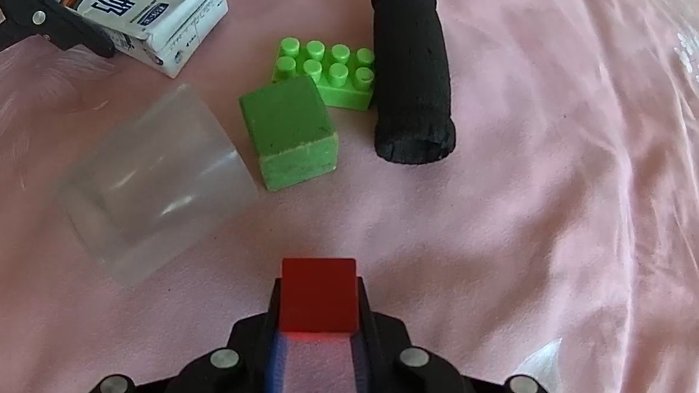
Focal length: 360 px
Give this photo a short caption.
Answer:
Small objects and a gripper over pink cloth
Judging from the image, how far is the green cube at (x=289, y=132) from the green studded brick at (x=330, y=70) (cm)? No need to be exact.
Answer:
4 centimeters
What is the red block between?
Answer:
The gripper's two black fingers
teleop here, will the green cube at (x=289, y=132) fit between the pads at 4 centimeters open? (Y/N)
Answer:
Y
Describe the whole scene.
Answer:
A black gripper at the bottom holds a red block above a wrinkled pink cloth. Further up are a cloudy translucent container, a green cube, a bright green studded toy brick and a black tube-shaped object. Part of a white box with dark printing and a black mechanical-looking part show at the top left.
